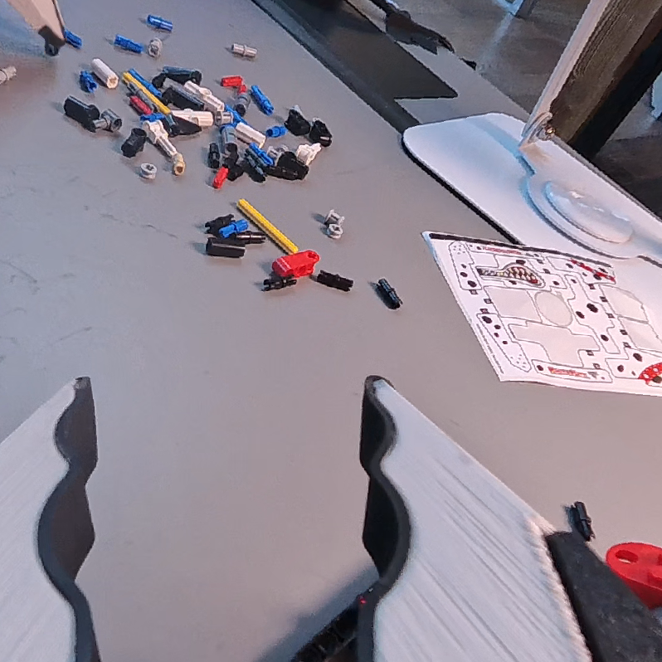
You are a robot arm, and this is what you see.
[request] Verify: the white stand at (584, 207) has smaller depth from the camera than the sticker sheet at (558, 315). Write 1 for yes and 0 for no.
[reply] 0
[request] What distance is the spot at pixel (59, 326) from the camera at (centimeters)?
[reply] 23.2 cm.
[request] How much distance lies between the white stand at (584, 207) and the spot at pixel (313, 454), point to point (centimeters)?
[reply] 31.0 cm.
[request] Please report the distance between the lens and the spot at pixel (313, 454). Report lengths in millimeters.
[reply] 239 mm.
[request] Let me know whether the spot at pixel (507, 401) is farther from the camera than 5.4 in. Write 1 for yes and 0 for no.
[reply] 1
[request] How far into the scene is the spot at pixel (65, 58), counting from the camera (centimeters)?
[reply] 37.1 cm.
